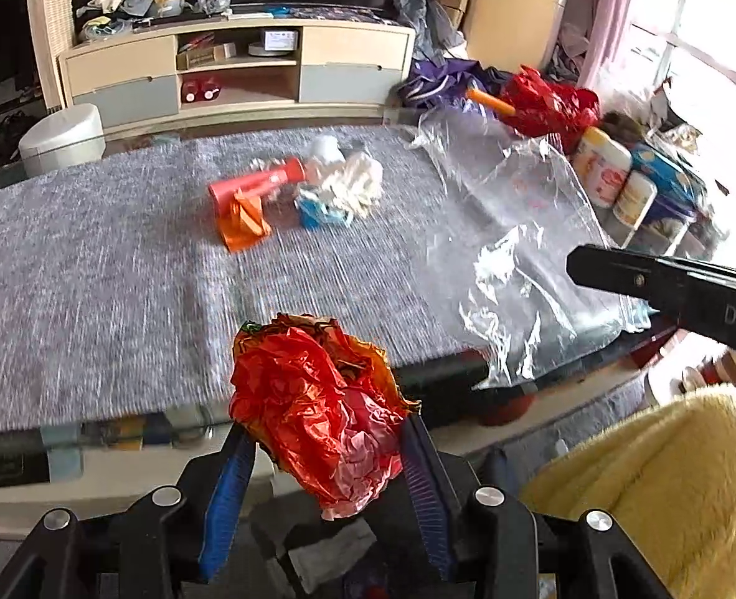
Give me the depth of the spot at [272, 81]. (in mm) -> 1593 mm.
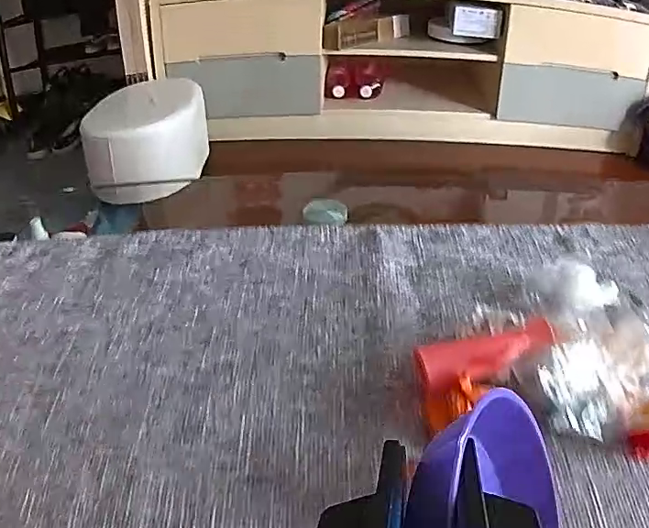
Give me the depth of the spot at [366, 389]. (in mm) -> 365 mm.
